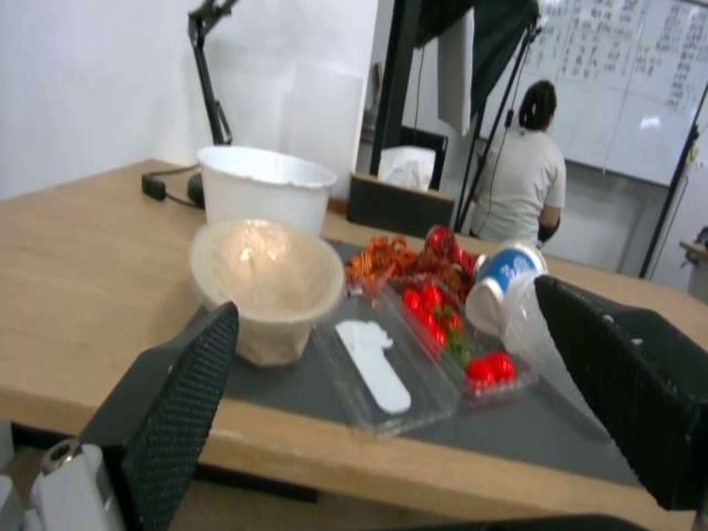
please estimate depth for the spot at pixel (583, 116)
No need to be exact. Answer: It's about 248 centimeters away.
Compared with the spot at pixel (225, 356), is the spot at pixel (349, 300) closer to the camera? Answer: no
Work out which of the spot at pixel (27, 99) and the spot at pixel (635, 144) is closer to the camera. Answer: Should be the spot at pixel (27, 99).
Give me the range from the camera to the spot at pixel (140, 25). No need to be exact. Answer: I'd estimate 77 centimeters.
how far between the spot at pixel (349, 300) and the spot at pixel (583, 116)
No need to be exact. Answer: roughly 272 centimeters
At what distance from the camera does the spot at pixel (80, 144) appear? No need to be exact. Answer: Its depth is about 84 centimeters.
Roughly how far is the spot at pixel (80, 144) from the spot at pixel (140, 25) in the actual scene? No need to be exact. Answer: Estimated: 27 centimeters.
